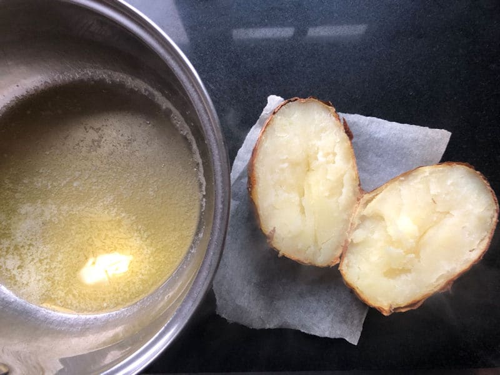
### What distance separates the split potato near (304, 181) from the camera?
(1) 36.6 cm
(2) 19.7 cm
1

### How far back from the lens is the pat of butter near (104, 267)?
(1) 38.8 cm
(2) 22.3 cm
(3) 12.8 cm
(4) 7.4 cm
1

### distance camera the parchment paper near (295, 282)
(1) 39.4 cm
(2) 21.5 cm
1

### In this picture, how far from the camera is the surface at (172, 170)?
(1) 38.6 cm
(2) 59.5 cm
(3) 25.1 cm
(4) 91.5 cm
1

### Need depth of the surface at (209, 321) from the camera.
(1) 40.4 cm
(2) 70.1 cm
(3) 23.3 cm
1

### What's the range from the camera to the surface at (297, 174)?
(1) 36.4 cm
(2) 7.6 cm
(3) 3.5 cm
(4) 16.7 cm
1

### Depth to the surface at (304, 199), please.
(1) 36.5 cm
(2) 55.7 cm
1

